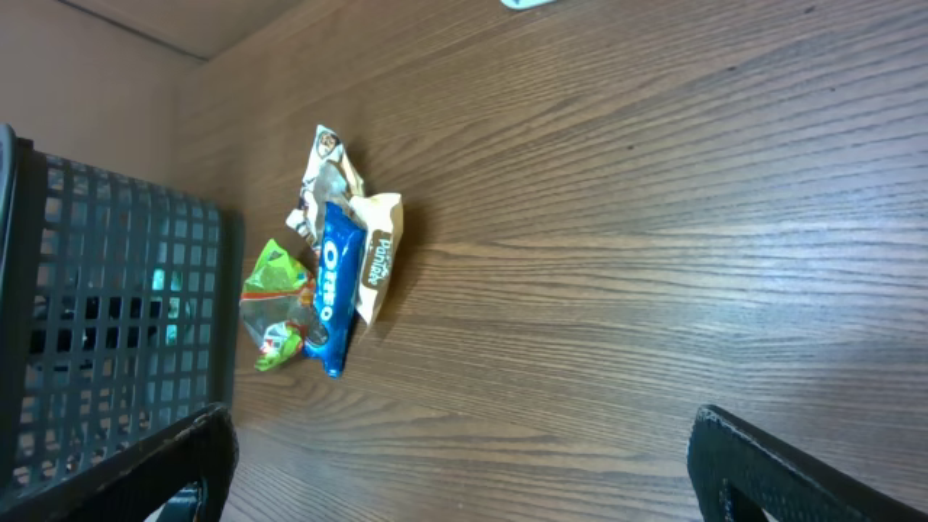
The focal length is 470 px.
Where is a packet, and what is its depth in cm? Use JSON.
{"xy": [342, 238], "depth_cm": 47.2}
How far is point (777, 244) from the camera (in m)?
0.301
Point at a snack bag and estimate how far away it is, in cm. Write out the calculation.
Location: (334, 181)
Edges: (312, 245), (344, 148)
Size in the image = sqrt((344 - 312)^2 + (245 - 148)^2) = 102 px
Actual size: about 12.5 cm
Distance = focal length * actual size / size in the image = 470 * 12.5 / 102 = 57.6 cm
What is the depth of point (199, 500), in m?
0.083
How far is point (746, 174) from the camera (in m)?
0.316
